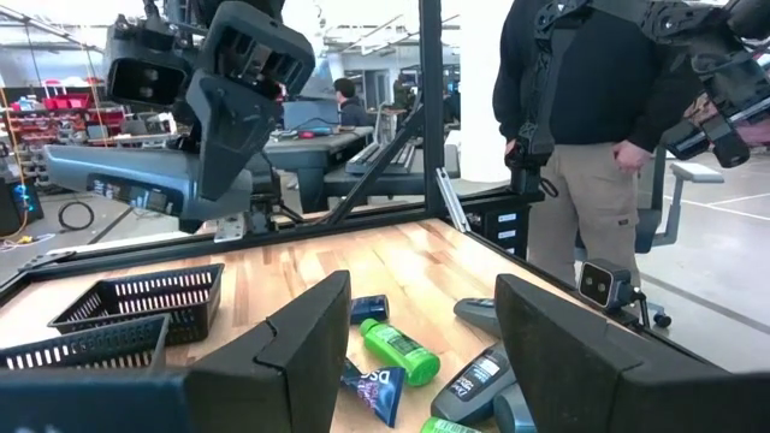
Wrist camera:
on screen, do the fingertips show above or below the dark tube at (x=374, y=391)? above
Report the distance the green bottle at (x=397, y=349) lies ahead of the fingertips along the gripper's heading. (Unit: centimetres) 21 centimetres
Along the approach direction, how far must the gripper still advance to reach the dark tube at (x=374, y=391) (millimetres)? 160 millimetres
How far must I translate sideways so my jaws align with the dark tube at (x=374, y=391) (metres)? 0.02 metres to the left
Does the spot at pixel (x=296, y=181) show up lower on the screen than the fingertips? no
